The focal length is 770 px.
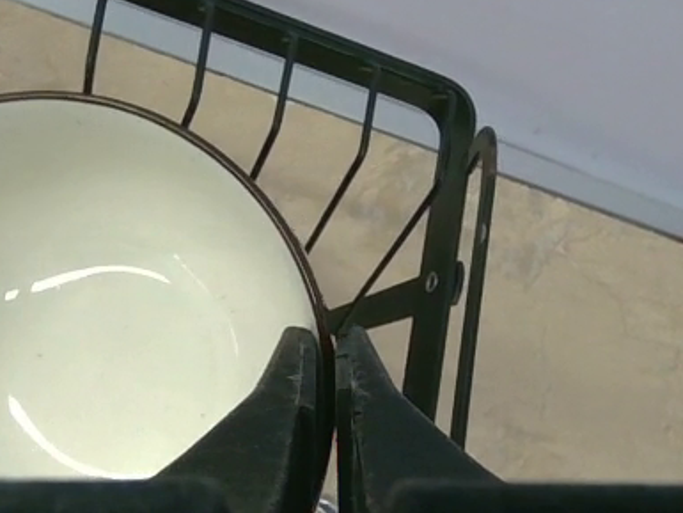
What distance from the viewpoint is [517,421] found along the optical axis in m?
0.479

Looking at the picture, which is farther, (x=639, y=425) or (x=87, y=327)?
(x=639, y=425)

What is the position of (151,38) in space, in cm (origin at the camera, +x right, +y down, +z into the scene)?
(-10.9, -12.5, 44.2)

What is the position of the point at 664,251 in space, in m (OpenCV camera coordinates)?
(0.231, -0.004, 0.553)

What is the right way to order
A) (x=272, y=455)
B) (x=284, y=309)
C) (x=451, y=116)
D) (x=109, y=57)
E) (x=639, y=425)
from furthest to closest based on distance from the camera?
(x=639, y=425), (x=109, y=57), (x=451, y=116), (x=284, y=309), (x=272, y=455)

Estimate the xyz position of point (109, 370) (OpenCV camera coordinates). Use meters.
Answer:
(-0.051, 0.025, 0.168)

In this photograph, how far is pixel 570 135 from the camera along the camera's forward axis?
52.4 cm

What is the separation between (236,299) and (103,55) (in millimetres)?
312

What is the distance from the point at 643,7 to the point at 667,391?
0.267 m

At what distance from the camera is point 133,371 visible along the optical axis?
16.8cm

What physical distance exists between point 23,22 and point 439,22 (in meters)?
0.228

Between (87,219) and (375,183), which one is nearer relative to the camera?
(87,219)

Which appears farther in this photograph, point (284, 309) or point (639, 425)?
point (639, 425)

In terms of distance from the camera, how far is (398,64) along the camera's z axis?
0.213m

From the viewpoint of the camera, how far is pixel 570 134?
52.4 centimetres

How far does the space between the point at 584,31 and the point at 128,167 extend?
32.9 centimetres

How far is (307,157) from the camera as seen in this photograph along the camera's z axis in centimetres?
46.3

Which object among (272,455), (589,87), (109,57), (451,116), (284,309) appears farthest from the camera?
(589,87)

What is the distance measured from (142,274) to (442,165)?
0.089 meters

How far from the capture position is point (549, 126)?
0.518 m

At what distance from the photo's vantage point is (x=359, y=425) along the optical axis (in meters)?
0.094

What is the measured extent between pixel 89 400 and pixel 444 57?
1.159 ft

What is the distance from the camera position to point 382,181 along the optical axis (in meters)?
0.482
